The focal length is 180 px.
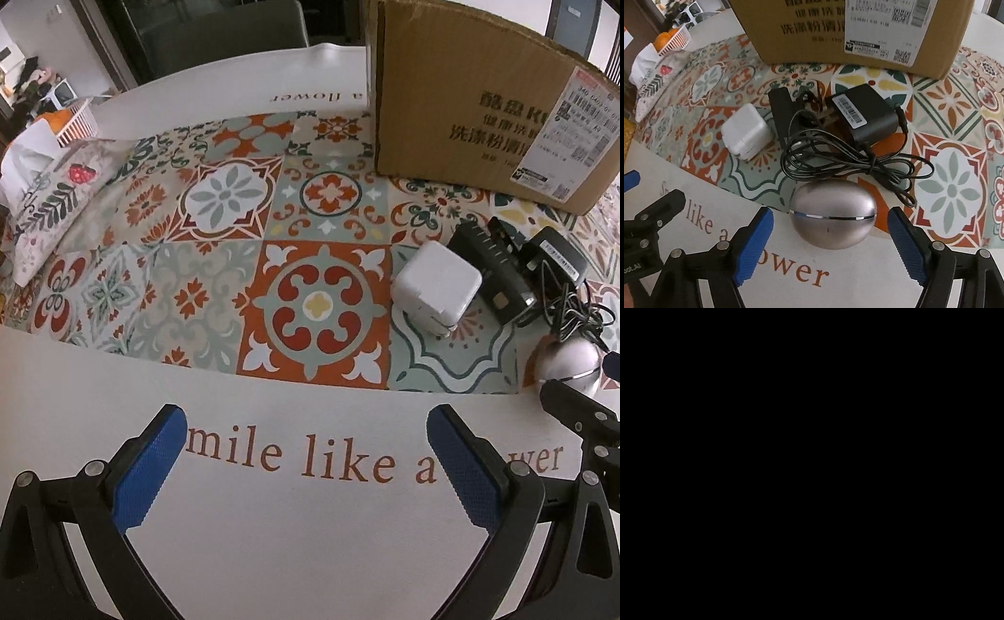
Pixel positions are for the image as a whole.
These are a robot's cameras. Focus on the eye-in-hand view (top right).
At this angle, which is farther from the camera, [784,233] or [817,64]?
[817,64]

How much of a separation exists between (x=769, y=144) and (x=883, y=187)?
11.6 centimetres

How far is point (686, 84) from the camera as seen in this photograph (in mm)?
293

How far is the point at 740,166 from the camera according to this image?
0.585ft

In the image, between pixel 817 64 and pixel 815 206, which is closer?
pixel 815 206

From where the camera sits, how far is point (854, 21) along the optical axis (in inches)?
5.06

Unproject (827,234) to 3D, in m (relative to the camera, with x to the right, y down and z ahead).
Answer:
(0.008, 0.053, 0.111)

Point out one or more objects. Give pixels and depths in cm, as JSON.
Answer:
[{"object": "black adapter", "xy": [864, 115], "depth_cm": 12.9}, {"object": "black block", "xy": [780, 110], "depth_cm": 15.6}, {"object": "silver egg-shaped case", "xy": [833, 218], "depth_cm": 11.2}, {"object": "white charger cube", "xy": [747, 133], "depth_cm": 15.4}, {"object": "cardboard box", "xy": [856, 14], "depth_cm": 12.1}]

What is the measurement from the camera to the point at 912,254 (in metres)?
0.07

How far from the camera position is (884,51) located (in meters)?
0.15

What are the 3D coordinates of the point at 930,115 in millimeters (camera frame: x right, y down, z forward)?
(115, -39, 148)

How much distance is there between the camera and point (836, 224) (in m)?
0.11

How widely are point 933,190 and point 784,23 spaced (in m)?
0.21

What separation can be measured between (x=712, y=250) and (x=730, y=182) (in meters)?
0.12

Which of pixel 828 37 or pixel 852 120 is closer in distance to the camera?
pixel 852 120

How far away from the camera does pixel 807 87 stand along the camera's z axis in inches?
7.64

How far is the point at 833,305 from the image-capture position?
0.362 feet

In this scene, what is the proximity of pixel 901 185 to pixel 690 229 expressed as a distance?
239 millimetres
